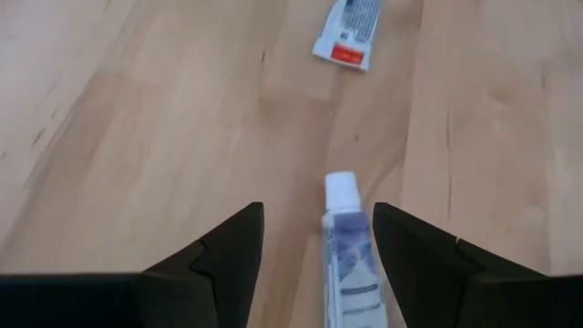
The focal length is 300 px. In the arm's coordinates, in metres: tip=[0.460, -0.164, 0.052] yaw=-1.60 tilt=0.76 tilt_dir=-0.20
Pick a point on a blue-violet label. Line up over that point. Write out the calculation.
Blue-violet label: pixel (351, 264)
Going straight down, the gripper lands at: (299, 238)
Offset right in the image ≈ 0.020 m
Offset up in the image ≈ -0.014 m
Image right, in the arm's axes = (cos(yaw), sin(yaw)) = (cos(-1.60), sin(-1.60)) = (-0.029, -1.000)
Image up, in the arm's axes = (-sin(yaw), cos(yaw)) = (1.000, -0.029)
Move = offset right × image right + offset up × image up = 0.020 × (-0.029, -1.000) + (-0.014) × (1.000, -0.029) = (-0.015, -0.020) m
New position = tip + move = (0.460, -0.164) + (-0.015, -0.020) = (0.445, -0.184) m
Distance to move = √((-0.015)² + (-0.020)²) = 0.025 m
Lined up already (within 0.02 m)? 0.025 ≥ 0.02, so no
